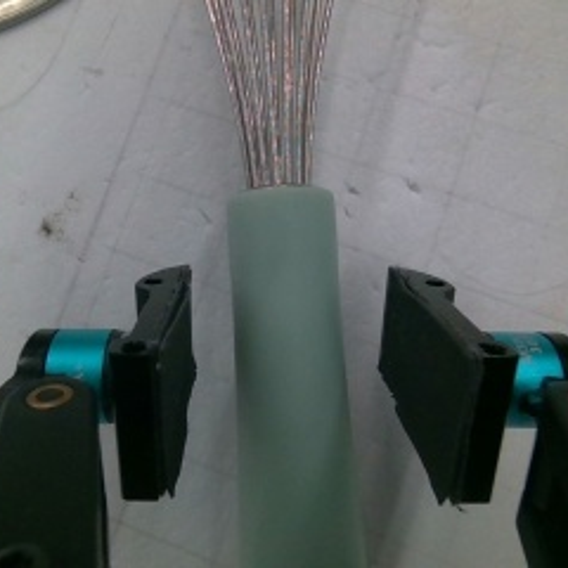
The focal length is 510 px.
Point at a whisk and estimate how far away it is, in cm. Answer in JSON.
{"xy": [299, 514], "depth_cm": 8.0}
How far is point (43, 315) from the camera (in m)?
0.12
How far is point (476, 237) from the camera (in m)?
0.12
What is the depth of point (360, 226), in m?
0.12
